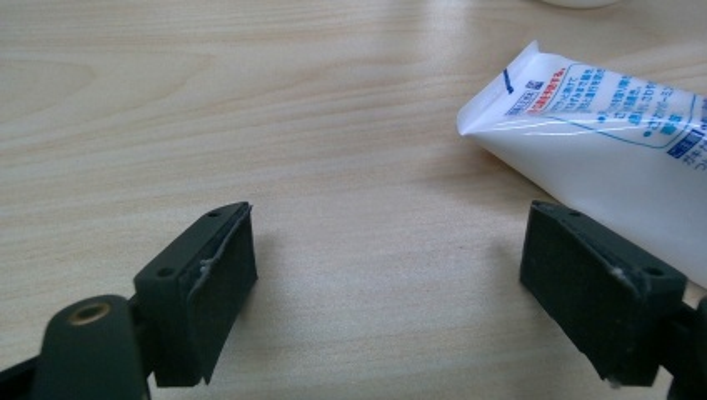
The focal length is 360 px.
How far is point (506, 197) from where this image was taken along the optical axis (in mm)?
115

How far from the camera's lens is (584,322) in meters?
0.070

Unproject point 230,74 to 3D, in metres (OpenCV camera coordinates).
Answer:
(-0.045, -0.047, 0.135)

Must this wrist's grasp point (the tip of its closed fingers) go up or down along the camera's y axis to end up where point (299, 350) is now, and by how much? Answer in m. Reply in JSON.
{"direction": "down", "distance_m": 0.034}

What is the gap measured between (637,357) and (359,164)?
84 millimetres

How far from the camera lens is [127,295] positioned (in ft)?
0.335

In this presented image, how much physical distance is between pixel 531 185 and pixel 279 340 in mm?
91

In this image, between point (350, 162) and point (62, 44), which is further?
point (62, 44)

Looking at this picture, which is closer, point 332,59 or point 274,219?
point 274,219

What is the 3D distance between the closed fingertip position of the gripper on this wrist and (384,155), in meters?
0.023

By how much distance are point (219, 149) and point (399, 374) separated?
0.089 metres

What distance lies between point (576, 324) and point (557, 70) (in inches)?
3.32

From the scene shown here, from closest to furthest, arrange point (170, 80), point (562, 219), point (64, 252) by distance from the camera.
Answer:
point (562, 219)
point (64, 252)
point (170, 80)

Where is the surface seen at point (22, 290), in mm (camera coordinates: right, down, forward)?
(-94, 26, 102)

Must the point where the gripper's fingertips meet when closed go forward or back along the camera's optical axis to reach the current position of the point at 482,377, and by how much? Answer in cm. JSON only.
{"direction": "back", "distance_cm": 1.8}

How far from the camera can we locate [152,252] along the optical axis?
107 mm

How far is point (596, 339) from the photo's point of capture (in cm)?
6.8

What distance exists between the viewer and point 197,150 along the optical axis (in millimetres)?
121

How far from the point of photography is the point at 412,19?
0.147m

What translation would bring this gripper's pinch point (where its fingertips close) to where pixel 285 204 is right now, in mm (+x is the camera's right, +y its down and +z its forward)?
(-31, -5, 1)

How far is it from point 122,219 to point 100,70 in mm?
64

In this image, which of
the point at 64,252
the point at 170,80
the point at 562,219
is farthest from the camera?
the point at 170,80

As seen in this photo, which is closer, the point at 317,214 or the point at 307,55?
the point at 317,214

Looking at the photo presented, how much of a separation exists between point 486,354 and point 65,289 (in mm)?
119

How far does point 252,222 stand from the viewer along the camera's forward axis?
0.111m

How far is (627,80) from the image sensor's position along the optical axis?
0.105m

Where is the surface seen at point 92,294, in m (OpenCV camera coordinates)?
(-0.074, 0.027, 0.102)
